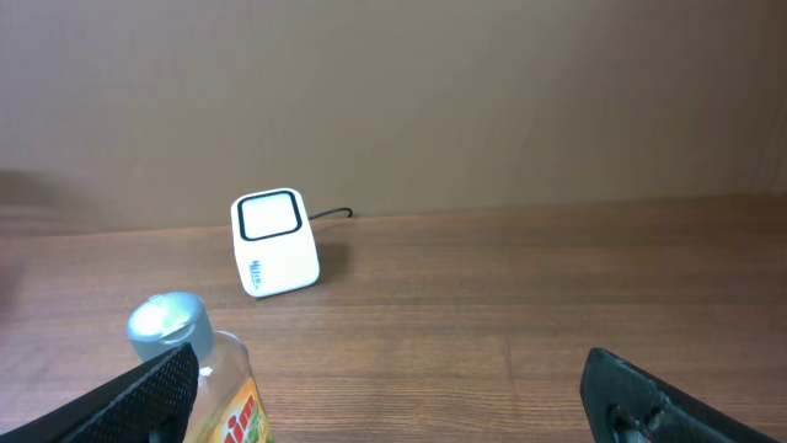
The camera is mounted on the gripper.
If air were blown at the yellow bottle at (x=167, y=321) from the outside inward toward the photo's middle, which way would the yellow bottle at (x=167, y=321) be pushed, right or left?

Right

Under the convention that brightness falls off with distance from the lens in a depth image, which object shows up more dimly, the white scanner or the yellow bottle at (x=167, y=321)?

The white scanner

